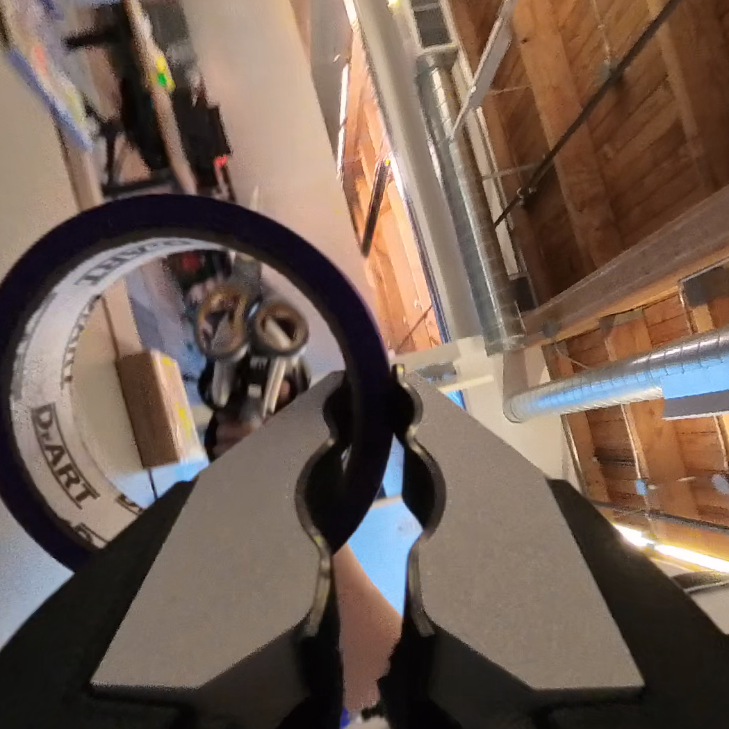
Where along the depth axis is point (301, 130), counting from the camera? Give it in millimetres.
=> 5255 millimetres
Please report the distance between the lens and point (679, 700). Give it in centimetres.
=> 5.8 centimetres
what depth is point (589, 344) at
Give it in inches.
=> 185.1 inches
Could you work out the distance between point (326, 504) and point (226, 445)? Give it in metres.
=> 0.388 metres
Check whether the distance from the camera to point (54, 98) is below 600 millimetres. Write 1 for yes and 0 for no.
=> 0
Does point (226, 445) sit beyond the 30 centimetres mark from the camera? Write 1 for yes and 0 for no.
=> 1
